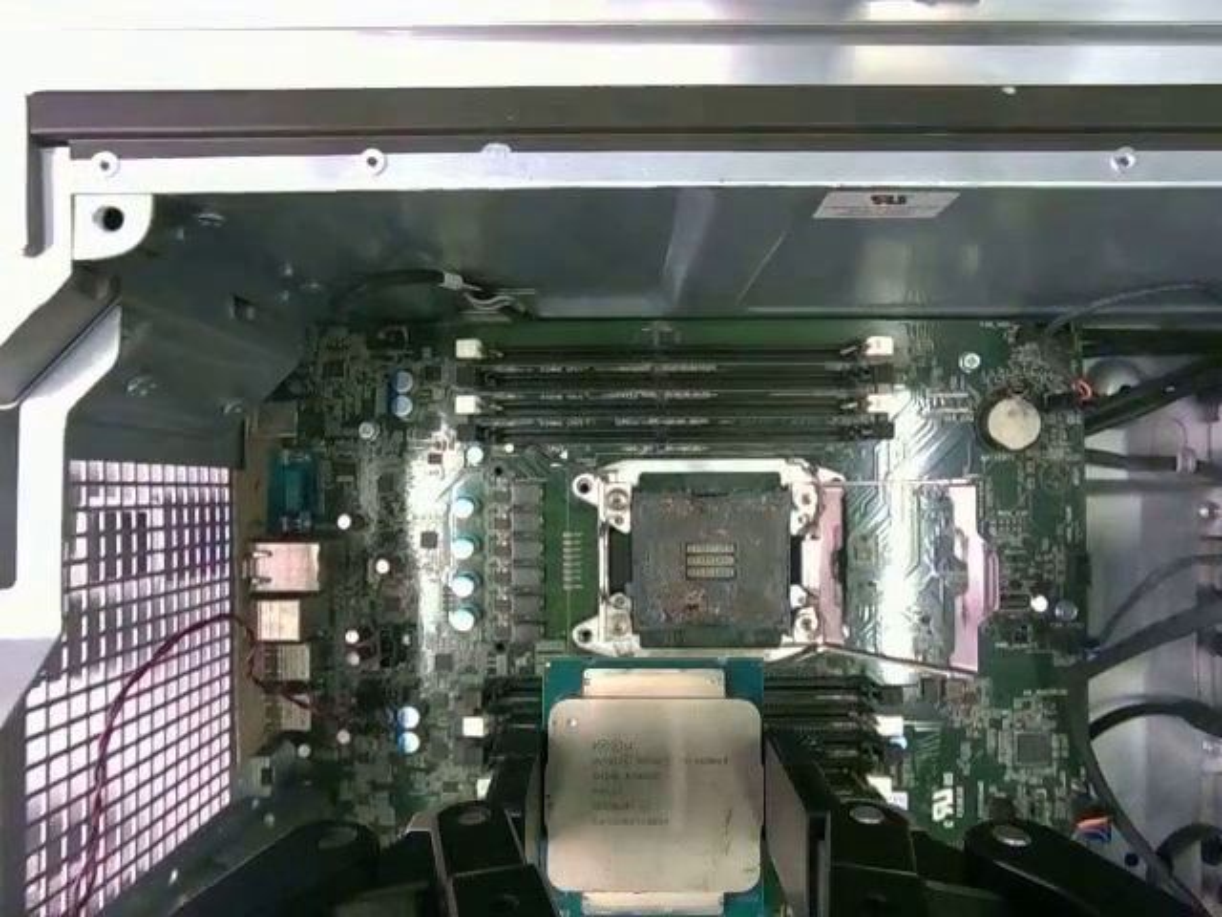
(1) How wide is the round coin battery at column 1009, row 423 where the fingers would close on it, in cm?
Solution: 2.3 cm.
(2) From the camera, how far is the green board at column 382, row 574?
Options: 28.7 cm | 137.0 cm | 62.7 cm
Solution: 28.7 cm
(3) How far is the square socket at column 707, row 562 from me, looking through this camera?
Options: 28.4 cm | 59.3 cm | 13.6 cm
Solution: 28.4 cm
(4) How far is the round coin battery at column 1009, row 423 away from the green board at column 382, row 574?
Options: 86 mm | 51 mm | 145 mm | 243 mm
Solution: 243 mm
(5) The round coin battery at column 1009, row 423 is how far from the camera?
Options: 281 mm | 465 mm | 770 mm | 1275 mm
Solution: 281 mm
